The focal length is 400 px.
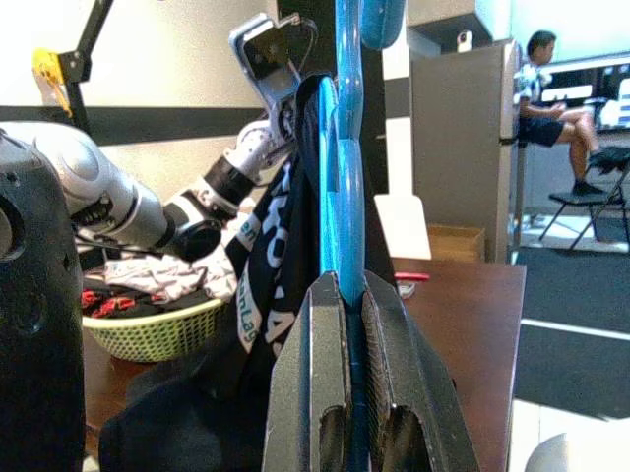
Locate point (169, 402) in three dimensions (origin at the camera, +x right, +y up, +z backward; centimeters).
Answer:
(-15.9, -19.6, -44.5)

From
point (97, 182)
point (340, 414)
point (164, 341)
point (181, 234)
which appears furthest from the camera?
point (164, 341)

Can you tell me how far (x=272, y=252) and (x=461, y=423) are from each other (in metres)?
0.266

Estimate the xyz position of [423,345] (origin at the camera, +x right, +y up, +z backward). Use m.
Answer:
(0.022, -0.023, -0.077)

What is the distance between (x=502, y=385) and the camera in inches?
18.61

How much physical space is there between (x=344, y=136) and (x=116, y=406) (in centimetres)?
55.5

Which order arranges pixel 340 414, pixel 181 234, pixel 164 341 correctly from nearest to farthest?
pixel 340 414 → pixel 181 234 → pixel 164 341

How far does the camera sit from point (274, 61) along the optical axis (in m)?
0.354

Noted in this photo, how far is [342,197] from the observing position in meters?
0.092

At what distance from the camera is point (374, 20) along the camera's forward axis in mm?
102

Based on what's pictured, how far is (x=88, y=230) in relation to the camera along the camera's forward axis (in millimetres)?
345

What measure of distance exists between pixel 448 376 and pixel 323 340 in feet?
0.078

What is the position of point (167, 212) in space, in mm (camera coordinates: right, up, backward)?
(-155, 16, -429)

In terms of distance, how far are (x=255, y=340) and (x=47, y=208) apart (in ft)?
0.649

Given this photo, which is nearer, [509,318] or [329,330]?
[329,330]

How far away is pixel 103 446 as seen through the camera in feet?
1.336

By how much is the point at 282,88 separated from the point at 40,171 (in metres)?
0.206

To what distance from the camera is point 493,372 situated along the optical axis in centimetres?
49.9

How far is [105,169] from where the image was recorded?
1.088 ft

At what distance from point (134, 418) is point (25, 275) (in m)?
0.279

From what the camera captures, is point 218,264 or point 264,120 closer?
point 264,120

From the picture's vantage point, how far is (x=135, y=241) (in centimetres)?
39.1

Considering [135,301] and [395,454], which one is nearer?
[395,454]
